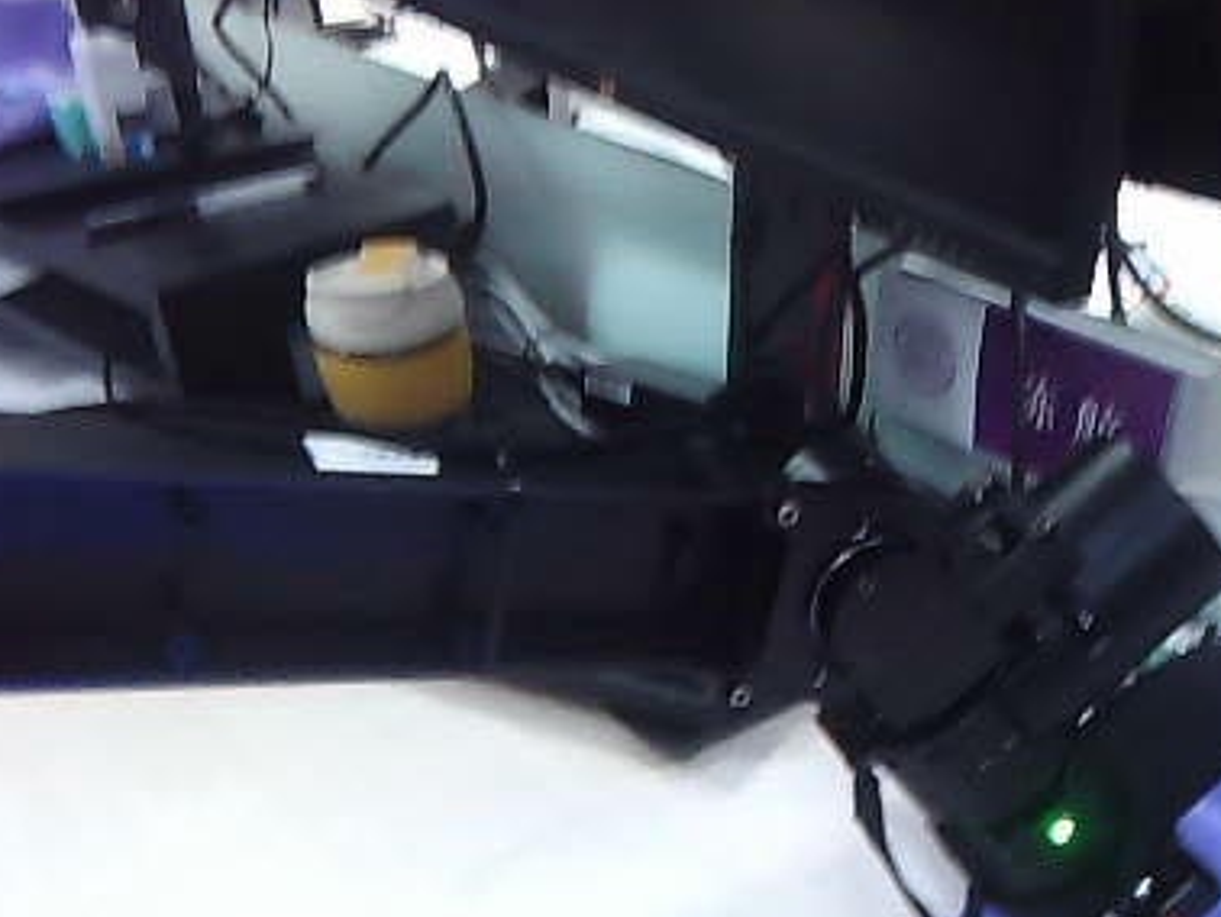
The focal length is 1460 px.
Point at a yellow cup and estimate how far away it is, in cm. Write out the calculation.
Location: (386, 308)
Opposite edges: (318, 355), (462, 316)
Size in the image = √((462 - 318)² + (355 - 316)²) = 149 px
Real size ≈ 8.0 cm
Distance from the camera = focal length × real size / size in the image = 1460 × 8.0 / 149 = 78.4 cm
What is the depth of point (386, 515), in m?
0.308
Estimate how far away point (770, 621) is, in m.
0.359
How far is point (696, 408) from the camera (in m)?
0.840
